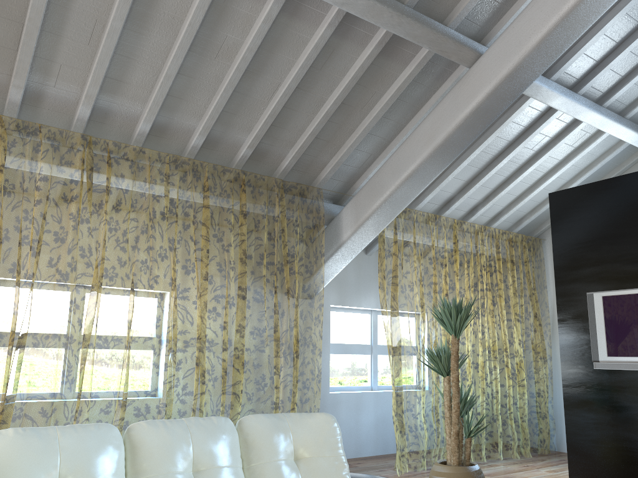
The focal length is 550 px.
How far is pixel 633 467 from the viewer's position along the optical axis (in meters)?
4.30

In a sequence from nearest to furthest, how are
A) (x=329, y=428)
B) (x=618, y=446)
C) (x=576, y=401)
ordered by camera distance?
1. (x=329, y=428)
2. (x=618, y=446)
3. (x=576, y=401)

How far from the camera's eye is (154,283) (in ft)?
29.5

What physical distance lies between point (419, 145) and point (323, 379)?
2727 millimetres

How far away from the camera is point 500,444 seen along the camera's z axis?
16175 millimetres

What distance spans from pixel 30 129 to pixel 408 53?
7.40 meters

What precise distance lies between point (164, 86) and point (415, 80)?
1.97 m

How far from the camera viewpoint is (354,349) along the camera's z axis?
248 inches

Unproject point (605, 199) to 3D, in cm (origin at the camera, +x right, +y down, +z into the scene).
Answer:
(248, -34, 477)

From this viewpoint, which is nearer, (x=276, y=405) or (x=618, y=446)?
(x=618, y=446)

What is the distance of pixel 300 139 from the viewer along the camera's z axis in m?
4.67

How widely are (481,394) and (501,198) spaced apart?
1168 centimetres

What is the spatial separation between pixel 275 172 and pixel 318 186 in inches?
17.9

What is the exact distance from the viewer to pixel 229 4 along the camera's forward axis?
3.53 meters

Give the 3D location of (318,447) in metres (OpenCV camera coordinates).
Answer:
(0.00, 0.92, 2.43)

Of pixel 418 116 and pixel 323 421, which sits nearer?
pixel 323 421

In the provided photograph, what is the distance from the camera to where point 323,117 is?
14.6 ft

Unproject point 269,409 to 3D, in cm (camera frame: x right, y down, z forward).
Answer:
(-86, 296, 958)

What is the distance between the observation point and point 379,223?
4.99m

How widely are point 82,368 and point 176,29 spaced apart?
1555cm

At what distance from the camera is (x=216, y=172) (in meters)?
10.2

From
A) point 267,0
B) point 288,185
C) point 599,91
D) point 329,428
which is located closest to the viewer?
point 329,428

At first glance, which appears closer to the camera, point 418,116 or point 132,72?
point 132,72
